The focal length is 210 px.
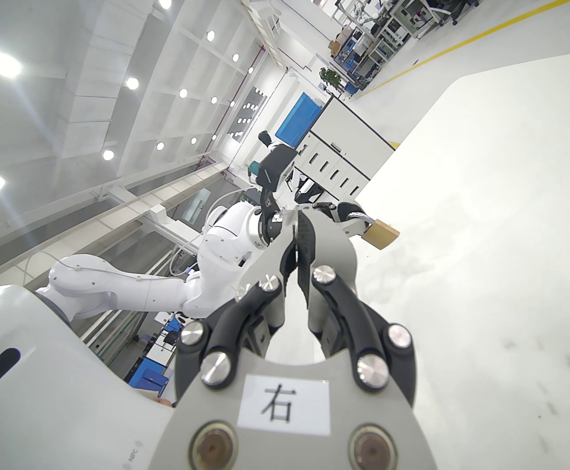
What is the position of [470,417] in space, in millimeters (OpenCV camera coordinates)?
(150, 157, 145)

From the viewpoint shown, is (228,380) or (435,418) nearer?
(228,380)

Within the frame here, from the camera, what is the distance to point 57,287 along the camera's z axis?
42.9 centimetres

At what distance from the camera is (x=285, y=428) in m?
0.055

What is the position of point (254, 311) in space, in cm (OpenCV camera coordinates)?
(-1.2, 3.8, 8.9)

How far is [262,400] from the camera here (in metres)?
0.062

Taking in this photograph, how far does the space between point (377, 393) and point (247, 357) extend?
0.144ft

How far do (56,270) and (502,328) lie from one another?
2.459 ft

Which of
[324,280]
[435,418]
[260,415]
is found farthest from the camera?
[435,418]

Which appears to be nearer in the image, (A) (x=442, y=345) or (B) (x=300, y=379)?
(B) (x=300, y=379)

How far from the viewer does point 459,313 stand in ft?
0.673

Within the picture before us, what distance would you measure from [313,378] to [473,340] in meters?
0.210

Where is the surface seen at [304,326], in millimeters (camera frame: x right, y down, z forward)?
(47, 219, 437)

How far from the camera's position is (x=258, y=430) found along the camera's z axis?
0.054 meters

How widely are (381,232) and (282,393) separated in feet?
0.815

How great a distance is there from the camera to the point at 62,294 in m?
0.436

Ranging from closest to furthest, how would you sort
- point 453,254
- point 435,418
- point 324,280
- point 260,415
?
point 260,415 < point 324,280 < point 435,418 < point 453,254

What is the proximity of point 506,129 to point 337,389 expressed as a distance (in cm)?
41.4

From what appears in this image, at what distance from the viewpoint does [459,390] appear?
16.5cm

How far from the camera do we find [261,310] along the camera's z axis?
90 mm

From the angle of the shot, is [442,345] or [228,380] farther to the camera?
[442,345]

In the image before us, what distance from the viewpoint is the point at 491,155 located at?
27.7cm

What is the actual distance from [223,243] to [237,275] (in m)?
0.082
